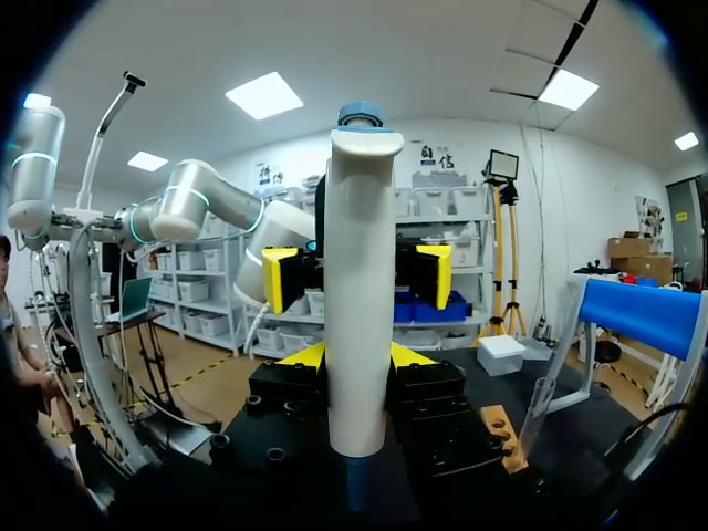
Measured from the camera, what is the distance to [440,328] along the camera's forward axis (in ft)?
6.980

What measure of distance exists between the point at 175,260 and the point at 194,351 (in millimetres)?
1274

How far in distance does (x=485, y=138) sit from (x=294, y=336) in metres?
2.922

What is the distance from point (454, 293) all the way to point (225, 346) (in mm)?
2585

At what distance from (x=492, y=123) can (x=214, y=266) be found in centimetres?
363.6

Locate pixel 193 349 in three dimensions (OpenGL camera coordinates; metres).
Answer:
(-2.050, -1.119, -2.190)

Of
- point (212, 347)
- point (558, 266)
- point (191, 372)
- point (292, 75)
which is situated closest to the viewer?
point (292, 75)

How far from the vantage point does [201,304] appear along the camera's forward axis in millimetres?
2381

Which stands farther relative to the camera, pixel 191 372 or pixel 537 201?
pixel 537 201

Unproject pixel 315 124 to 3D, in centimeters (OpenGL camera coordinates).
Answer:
(-50.9, 158.3, -240.3)

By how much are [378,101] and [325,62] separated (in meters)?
0.766

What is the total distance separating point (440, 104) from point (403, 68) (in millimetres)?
695

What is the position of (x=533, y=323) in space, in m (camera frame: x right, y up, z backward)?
(1.955, -0.728, -1.999)

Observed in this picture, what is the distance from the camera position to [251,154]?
277.3cm

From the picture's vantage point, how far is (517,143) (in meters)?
2.040

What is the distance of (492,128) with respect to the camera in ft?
6.904

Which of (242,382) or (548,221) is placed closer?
(242,382)

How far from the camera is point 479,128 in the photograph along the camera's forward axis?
2142 millimetres

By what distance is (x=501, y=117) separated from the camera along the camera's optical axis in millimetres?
1980

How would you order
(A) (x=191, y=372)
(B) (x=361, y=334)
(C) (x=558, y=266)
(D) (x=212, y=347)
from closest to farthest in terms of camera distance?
1. (B) (x=361, y=334)
2. (A) (x=191, y=372)
3. (C) (x=558, y=266)
4. (D) (x=212, y=347)

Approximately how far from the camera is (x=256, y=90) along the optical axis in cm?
156.7

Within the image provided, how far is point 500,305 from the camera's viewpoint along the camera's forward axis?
61.59 inches
